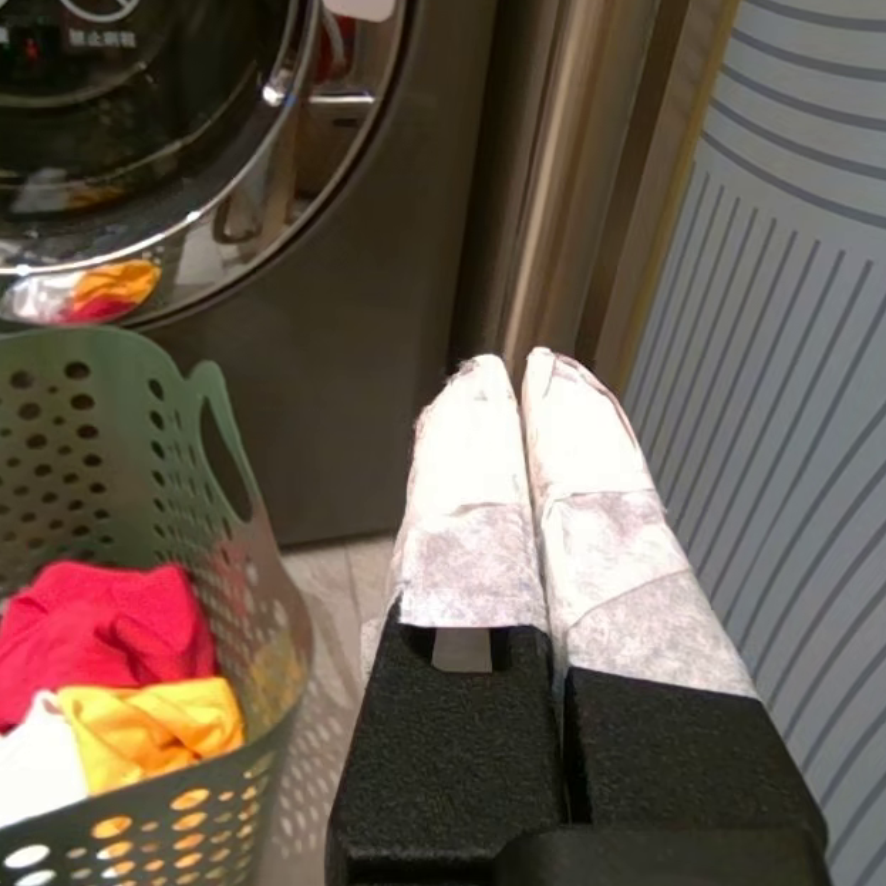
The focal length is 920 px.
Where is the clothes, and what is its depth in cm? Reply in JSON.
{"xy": [74, 701], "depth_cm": 62.8}
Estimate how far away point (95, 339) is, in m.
0.695
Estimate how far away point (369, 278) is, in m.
0.751
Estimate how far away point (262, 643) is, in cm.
60.5
